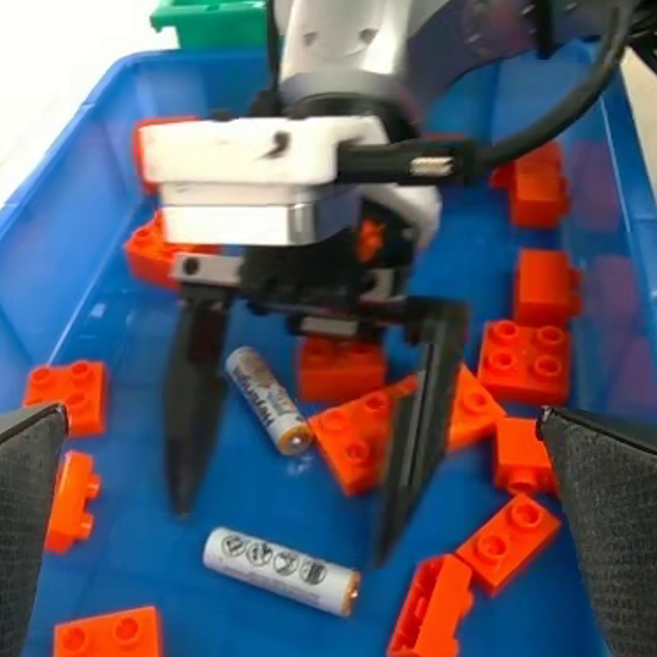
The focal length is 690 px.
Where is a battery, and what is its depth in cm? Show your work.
Position in the image: (322, 584)
Edge pixels: (204, 545), (356, 596)
Apparent size = sqrt((356 - 204)^2 + (596 - 545)^2) = 160 px
Physical size ≈ 4.6 cm
Depth = focal length * physical size / apparent size = 690 * 4.6 / 160 = 19.8 cm
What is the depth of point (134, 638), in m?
0.188
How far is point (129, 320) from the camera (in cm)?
29.3
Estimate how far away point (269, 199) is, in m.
0.153
